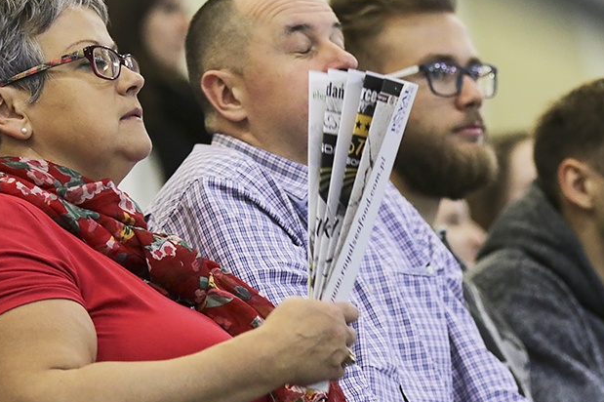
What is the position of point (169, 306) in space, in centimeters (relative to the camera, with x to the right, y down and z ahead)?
(-18, 14, 334)

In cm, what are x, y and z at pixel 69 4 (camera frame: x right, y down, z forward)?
(-35, -30, 378)

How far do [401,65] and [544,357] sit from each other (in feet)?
2.55

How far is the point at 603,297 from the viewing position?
636 centimetres

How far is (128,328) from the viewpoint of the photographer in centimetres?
317

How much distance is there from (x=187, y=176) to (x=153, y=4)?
2.20m

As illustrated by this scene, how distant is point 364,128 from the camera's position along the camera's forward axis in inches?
127

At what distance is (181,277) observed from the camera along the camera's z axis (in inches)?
138

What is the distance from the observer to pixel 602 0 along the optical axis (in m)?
12.5

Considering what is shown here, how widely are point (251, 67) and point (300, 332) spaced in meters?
1.76

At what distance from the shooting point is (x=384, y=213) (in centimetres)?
500

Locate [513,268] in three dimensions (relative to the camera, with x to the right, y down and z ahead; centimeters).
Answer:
(54, 17, 634)

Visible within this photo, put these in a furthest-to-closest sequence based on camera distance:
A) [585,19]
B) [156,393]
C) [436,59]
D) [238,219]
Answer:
[585,19] > [436,59] > [238,219] > [156,393]

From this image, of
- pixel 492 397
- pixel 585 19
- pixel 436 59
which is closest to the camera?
pixel 492 397

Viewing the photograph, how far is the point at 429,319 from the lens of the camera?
464 cm

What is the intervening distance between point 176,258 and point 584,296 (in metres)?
3.00

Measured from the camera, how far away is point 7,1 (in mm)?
3675

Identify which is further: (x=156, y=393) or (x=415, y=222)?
(x=415, y=222)

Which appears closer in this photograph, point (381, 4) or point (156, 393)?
point (156, 393)

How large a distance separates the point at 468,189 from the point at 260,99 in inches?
61.7

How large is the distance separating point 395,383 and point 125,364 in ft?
4.66

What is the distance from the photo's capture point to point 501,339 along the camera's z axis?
582 centimetres

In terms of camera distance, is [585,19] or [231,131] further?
[585,19]
